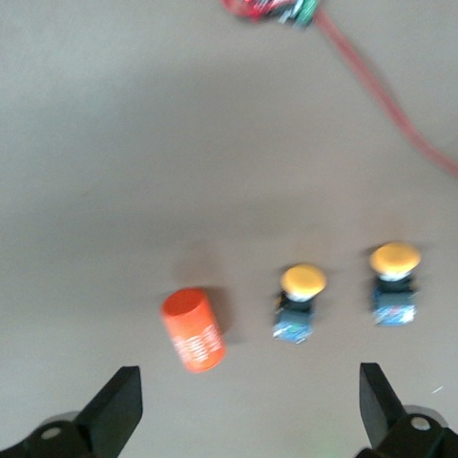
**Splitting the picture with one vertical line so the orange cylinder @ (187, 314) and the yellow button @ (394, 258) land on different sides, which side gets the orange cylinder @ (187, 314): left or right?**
Left.

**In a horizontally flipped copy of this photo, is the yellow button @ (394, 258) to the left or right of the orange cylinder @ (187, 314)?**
Left.

